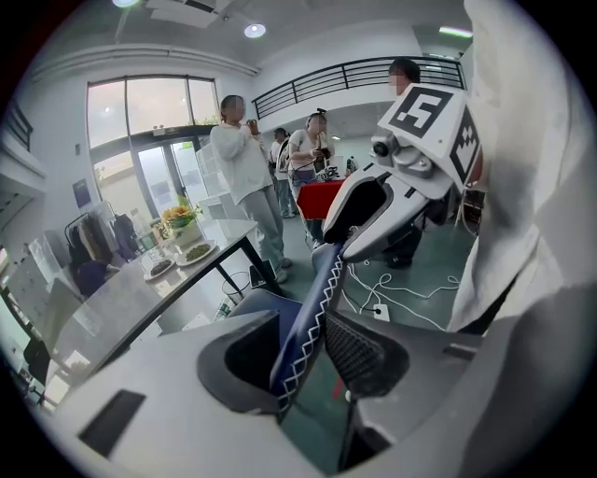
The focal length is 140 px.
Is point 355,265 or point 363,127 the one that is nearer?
point 355,265

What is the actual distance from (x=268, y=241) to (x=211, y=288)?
91.8 centimetres

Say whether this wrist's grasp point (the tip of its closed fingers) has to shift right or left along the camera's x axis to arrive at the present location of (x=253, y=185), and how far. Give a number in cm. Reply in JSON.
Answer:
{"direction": "left", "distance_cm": 35.2}

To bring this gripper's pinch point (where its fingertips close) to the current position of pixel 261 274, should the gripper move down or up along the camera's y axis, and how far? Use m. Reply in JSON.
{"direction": "down", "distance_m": 0.121}

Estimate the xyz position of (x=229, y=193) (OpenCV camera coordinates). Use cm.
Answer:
(-150.3, -96.1, 273.4)

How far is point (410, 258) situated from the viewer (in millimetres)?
1113

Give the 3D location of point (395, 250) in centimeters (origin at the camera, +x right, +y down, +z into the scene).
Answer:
(87.3, 10.9, 114.4)

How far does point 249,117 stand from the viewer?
12.181ft

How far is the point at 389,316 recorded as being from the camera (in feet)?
2.64

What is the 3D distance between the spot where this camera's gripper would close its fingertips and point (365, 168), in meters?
0.16

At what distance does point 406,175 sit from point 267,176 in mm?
1089

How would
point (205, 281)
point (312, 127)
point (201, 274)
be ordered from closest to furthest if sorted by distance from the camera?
point (201, 274) < point (312, 127) < point (205, 281)

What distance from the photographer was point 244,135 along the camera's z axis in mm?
821

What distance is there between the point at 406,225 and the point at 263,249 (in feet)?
3.66

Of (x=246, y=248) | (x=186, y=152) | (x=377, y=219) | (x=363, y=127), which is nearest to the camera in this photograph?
(x=377, y=219)

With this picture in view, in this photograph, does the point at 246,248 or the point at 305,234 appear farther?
the point at 305,234

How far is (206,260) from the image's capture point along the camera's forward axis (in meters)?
0.38

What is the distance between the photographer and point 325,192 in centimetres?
115.2

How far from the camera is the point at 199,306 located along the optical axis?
3.673ft

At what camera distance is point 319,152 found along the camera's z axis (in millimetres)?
1224

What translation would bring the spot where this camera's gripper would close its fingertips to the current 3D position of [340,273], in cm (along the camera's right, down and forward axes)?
(3.2, -1.9, 2.8)

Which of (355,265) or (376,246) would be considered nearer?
(376,246)

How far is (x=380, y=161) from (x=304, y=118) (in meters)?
4.74

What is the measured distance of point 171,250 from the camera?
503 mm

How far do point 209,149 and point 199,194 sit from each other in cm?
125.8

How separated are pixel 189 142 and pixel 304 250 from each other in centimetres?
412.6

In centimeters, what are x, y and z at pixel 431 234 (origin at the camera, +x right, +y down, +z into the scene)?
(173.2, -5.4, 146.8)
